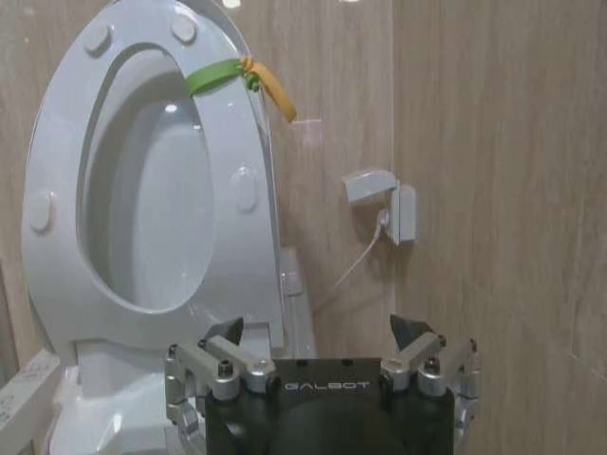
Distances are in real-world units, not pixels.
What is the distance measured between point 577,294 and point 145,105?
0.62m

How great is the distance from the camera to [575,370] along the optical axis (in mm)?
340

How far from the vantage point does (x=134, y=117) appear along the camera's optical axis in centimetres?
49.8

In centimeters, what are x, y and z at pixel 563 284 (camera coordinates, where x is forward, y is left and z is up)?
(34.8, -29.7, -4.6)

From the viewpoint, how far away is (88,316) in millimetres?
452

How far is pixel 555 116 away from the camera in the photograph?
0.35m

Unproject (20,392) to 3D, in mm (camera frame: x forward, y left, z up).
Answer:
(478, 449, -191)

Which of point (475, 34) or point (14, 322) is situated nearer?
point (475, 34)

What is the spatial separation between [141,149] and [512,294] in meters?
0.60

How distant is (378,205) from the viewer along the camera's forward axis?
2.515ft

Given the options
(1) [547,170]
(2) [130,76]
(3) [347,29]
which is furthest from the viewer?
(3) [347,29]

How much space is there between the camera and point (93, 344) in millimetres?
479

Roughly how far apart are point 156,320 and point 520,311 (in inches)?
20.72

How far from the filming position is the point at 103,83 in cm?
45.3

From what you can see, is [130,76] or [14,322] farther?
[14,322]

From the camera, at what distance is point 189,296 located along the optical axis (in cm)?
45.3

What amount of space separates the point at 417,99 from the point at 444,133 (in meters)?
0.14

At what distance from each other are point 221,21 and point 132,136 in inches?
7.99

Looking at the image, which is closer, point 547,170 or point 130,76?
point 547,170

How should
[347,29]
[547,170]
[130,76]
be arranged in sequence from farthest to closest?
[347,29] → [130,76] → [547,170]

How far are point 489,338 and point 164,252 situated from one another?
21.68 inches

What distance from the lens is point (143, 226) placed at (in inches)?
20.33

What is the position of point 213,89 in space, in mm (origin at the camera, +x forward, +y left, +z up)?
(449, 135, 156)
